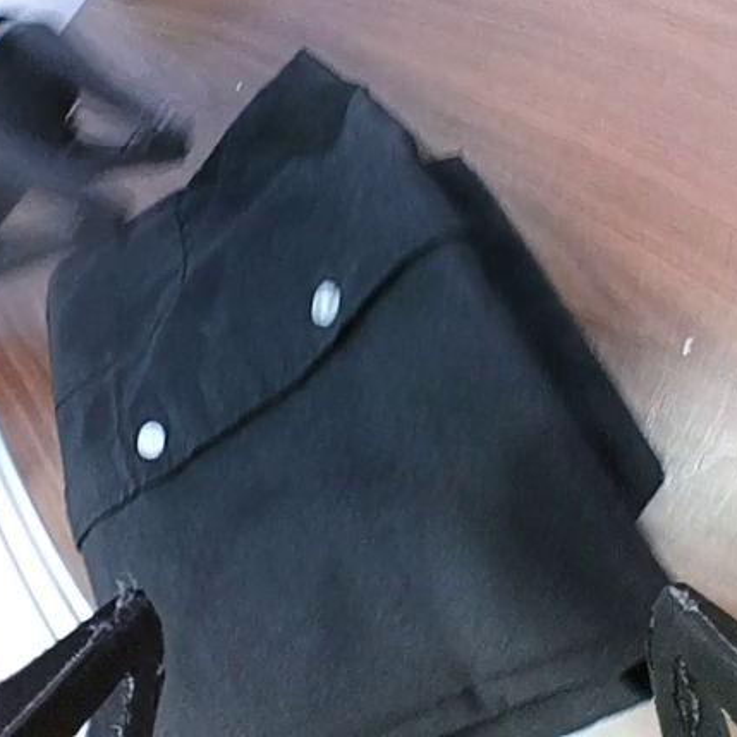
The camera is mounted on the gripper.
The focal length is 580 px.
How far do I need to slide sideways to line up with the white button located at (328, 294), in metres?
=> 0.024 m left
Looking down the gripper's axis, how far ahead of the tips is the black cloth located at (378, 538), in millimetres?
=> 64 mm
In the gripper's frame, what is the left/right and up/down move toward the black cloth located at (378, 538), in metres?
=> 0.007 m left, 0.040 m down
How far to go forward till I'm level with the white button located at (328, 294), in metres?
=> 0.116 m
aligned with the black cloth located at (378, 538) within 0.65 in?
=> no
